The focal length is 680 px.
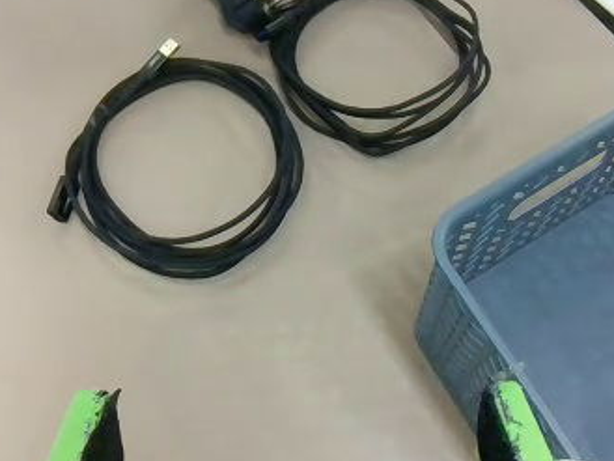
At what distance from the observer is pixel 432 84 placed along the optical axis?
0.512 metres

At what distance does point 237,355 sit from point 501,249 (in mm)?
180

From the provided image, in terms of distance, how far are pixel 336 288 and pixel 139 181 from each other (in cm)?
15.8

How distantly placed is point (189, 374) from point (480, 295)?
194 millimetres

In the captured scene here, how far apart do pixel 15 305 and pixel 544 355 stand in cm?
35.2

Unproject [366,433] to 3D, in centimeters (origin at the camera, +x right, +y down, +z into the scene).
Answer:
(3.6, 12.3, 39.7)

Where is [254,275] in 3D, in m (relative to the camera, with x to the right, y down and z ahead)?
(-0.034, 0.029, 0.440)

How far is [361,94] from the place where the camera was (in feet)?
1.655

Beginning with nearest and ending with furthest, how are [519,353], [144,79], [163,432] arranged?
[163,432]
[519,353]
[144,79]

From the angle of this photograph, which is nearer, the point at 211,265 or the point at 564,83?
the point at 211,265

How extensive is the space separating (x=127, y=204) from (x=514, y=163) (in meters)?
0.281

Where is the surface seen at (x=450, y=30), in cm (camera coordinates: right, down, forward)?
(11.8, -16.2, 52.8)

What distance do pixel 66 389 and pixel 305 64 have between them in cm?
29.8

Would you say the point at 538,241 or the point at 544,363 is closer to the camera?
the point at 544,363

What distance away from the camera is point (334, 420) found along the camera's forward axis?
0.400 metres

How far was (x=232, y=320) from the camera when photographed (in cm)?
42.6

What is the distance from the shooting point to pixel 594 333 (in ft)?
1.391

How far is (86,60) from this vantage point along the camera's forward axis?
514mm

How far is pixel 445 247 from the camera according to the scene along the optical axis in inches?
12.55

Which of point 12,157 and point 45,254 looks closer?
point 45,254

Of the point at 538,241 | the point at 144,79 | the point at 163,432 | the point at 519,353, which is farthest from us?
the point at 144,79

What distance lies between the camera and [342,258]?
1.466 ft

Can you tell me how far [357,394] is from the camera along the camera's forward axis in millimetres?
407
